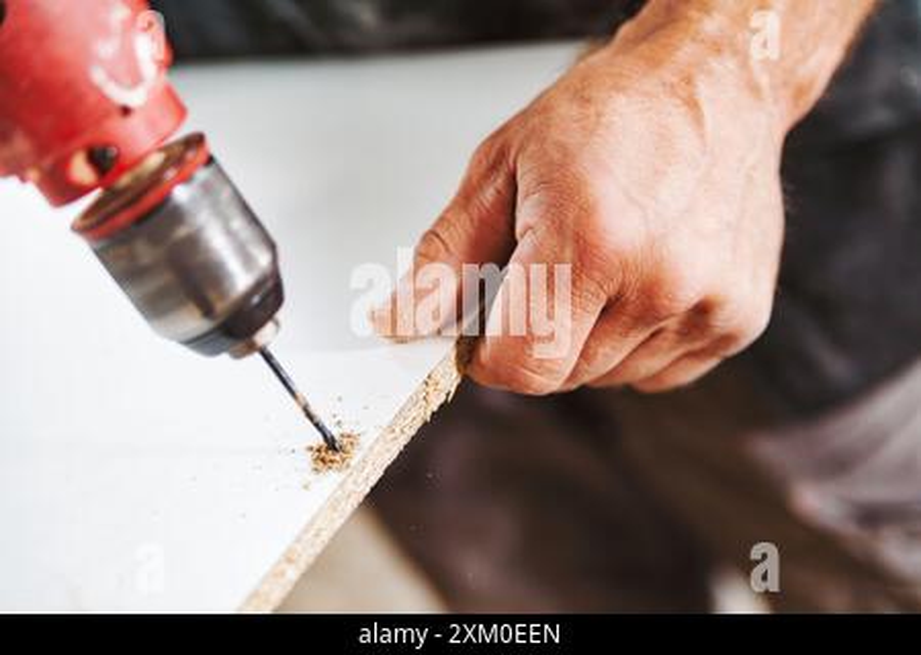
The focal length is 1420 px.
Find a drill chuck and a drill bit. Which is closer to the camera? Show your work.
Drill chuck: at (189, 250), depth ~ 41.7 cm
Drill bit: at (299, 400), depth ~ 47.9 cm
Comparison: 41.7 < 47.9
Closer to the camera: drill chuck
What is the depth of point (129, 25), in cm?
41.1
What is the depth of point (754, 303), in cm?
57.2
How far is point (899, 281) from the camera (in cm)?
71.6
